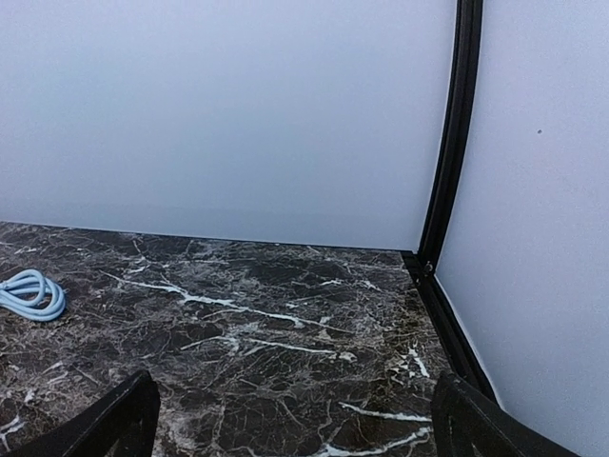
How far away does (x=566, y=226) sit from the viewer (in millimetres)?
225

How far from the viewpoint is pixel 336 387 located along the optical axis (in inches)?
10.24

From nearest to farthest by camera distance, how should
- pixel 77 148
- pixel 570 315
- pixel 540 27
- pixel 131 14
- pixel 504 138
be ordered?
pixel 570 315 < pixel 540 27 < pixel 504 138 < pixel 131 14 < pixel 77 148

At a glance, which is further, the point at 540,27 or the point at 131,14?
the point at 131,14

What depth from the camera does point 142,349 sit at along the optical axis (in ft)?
0.910

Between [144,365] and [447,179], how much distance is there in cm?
46.1

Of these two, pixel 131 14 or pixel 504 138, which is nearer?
pixel 504 138

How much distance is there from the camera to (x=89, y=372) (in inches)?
9.42

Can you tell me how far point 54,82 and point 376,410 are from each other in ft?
2.120

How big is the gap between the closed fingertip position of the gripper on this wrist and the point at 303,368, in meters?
0.199

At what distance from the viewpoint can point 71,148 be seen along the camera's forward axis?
1.506ft

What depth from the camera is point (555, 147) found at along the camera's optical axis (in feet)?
0.783

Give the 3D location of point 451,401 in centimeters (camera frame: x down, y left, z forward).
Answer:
(5.2, -4.7, 8.1)

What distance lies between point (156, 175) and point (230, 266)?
19.7 centimetres

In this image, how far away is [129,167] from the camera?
474mm

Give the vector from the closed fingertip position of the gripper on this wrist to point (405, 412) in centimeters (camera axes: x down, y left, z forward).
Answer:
(10.1, -9.2, 14.0)

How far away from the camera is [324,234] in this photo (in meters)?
0.517

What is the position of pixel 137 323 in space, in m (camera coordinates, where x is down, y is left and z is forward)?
(0.099, 0.168, 0.309)

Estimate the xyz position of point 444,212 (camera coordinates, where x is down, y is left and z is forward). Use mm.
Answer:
(-26, -233, 474)

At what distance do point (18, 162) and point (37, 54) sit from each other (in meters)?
0.212

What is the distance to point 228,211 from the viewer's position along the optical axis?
50.3 cm

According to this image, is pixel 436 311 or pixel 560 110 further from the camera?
pixel 436 311

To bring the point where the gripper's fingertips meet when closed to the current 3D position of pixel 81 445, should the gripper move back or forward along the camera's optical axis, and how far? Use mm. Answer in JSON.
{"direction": "back", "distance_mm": 42}

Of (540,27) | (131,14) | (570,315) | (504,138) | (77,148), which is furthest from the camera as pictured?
(77,148)

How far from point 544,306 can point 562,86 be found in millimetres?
212

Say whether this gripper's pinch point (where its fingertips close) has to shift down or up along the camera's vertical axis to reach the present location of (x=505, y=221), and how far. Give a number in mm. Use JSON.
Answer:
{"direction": "up", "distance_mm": 61}

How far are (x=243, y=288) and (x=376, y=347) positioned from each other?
171mm
